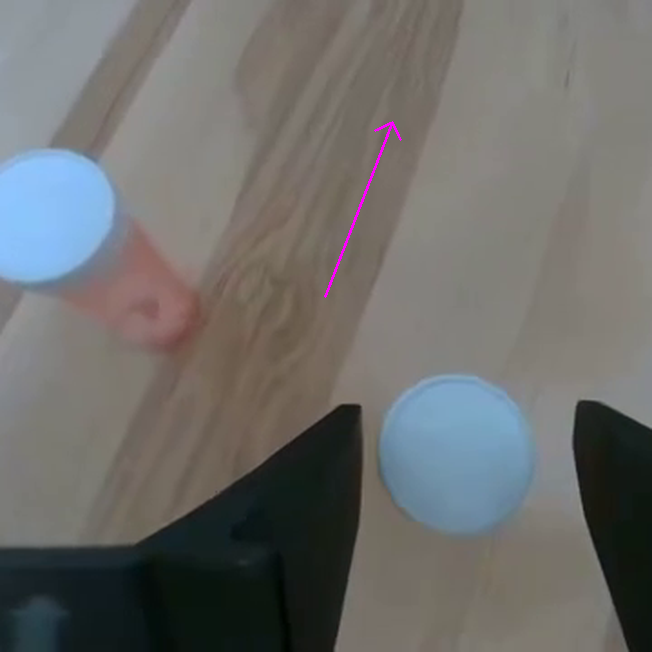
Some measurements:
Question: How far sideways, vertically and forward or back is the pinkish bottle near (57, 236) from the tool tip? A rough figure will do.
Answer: 70 mm left, 35 mm up, 5 mm forward

